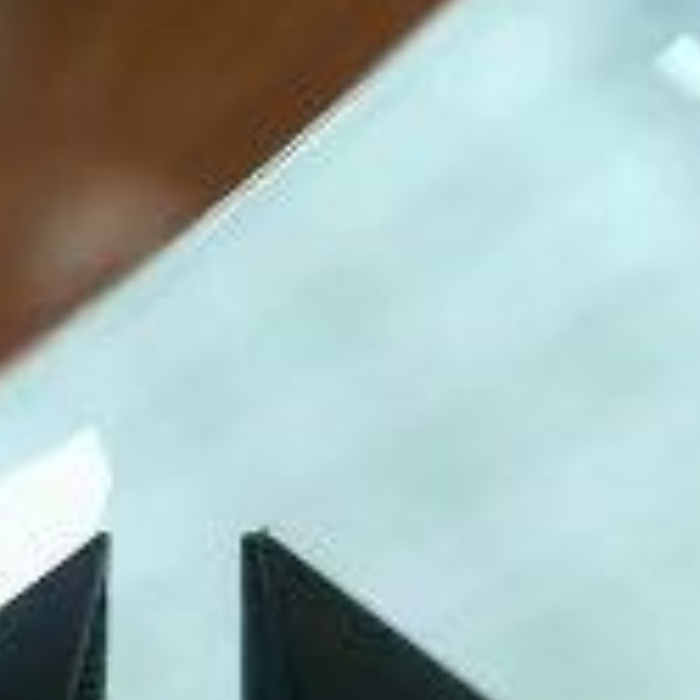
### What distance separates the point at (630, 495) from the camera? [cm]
43.5 cm

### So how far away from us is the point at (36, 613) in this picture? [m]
0.157 m

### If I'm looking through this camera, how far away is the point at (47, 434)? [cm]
56.9 cm

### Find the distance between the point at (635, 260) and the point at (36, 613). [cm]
34.6 cm

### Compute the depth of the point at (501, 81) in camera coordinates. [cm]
52.4 cm

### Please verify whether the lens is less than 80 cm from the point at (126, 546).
yes

